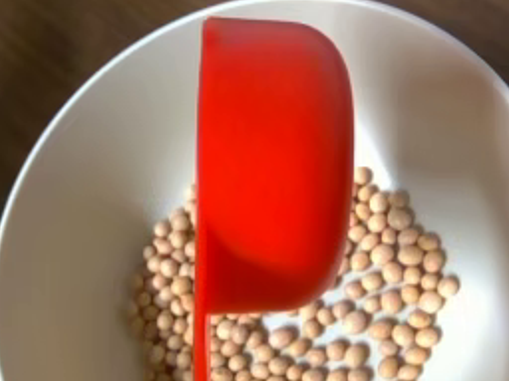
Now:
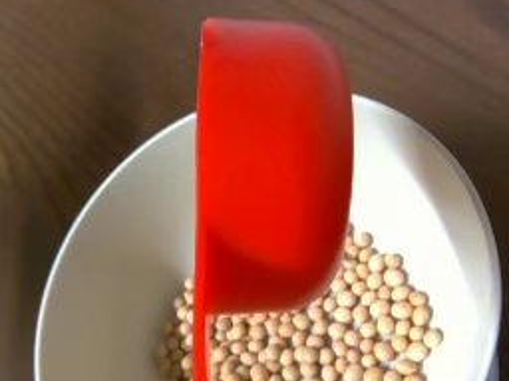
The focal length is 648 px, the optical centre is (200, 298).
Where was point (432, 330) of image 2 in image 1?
[446, 277]
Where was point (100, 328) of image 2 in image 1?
[61, 286]
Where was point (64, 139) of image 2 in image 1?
out of view
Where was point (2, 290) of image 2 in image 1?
out of view
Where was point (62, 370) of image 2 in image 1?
[22, 339]
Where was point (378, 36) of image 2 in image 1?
out of view
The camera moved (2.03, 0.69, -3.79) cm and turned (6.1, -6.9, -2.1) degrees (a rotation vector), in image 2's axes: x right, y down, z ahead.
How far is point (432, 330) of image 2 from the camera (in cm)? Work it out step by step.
Same point in image 1: (446, 277)
Lens distortion: small
Without the rotation = (446, 277) rotated by (-6.1, 6.9, 2.1) degrees = (540, 358)
Parallax in x = 540 − 432 = 108 px
Pixels from centre = 540 − 200 = 340 px
Depth = (focal length × move right − pixels from centre × move ahead) ÷ parallax = (648 × 2.03 − 340 × (-3.79)) ÷ 108 = (1315.44 − (-1288.6)) ÷ 108 = 2604.04 ÷ 108 = 24.1 cm
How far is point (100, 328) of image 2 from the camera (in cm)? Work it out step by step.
Same point in image 1: (61, 286)
Lens distortion: small
Without the rotation = (61, 286) rotated by (-6.1, 6.9, 2.1) degrees = (140, 351)
Parallax in x = 140 − 100 = 40 px
Pixels from centre = 140 − 200 = -60 px
Depth = (focal length × move right − pixels from centre × move ahead) ÷ parallax = (648 × 2.03 − (-60) × (-3.79)) ÷ 40 = (1315.44 − 227.4) ÷ 40 = 1088.04 ÷ 40 = 27.2 cm
